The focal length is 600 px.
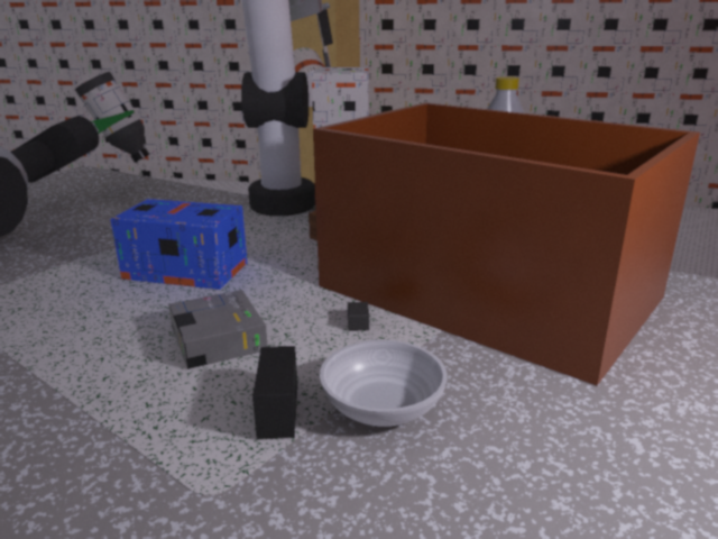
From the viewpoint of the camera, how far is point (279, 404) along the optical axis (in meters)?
0.417

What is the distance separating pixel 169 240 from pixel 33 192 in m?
0.494

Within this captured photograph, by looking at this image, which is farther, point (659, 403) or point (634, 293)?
point (634, 293)

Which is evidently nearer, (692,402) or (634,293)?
(692,402)

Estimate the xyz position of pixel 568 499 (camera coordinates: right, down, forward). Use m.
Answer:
(0.130, 0.143, 0.377)

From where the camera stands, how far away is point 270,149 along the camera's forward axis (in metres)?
0.850

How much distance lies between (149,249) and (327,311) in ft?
0.685

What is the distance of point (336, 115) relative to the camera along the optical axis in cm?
76.8

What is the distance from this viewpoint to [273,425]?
42.4 centimetres

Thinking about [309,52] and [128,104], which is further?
[309,52]

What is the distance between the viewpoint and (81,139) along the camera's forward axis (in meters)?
0.841

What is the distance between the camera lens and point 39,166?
2.739 ft

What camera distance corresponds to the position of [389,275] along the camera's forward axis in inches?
23.07

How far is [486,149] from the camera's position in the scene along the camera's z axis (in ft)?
2.266

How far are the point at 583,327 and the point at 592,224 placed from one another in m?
0.085

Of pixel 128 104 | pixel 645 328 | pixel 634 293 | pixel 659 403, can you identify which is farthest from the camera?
pixel 128 104

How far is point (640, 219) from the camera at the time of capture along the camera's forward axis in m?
0.456

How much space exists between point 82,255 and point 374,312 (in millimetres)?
388

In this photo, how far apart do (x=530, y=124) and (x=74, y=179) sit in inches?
31.53

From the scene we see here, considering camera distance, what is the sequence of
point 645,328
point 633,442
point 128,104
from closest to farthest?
point 633,442
point 645,328
point 128,104

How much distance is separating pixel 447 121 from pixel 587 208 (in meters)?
0.304

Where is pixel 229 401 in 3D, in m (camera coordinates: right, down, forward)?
(-0.101, 0.102, 0.470)

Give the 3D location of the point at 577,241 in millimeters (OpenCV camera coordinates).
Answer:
(164, -21, 456)
